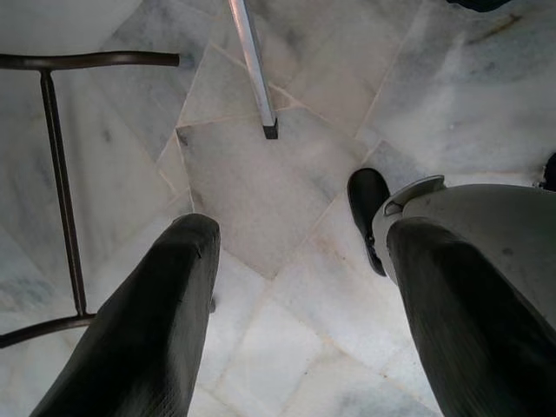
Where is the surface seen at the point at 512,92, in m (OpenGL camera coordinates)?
(0.375, 0.188, -0.561)

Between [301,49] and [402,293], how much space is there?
583 mm

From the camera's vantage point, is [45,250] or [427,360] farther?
[45,250]

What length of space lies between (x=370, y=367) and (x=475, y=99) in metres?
0.512

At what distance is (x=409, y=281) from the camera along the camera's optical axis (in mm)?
90

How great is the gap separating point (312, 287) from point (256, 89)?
1.210 ft

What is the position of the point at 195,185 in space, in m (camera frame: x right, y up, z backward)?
(-0.165, 0.044, -0.670)

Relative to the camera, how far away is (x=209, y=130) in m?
0.648

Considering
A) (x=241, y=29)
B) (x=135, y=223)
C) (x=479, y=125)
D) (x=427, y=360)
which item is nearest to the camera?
(x=427, y=360)

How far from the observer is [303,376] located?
2.261 feet

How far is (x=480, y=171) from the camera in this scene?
1.925 ft

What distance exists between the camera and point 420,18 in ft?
1.852

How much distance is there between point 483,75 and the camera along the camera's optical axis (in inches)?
22.18

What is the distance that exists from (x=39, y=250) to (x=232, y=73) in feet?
1.833

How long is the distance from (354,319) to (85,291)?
571mm

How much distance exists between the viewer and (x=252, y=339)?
27.47 inches

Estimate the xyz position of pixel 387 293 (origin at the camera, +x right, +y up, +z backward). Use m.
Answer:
(0.195, -0.155, -0.638)

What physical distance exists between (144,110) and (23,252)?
429mm

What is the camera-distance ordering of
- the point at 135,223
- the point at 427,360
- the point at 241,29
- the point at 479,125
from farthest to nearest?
1. the point at 135,223
2. the point at 479,125
3. the point at 241,29
4. the point at 427,360

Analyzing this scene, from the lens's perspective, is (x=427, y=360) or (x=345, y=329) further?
(x=345, y=329)

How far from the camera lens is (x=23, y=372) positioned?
2.723ft

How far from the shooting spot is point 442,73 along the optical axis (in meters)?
0.572
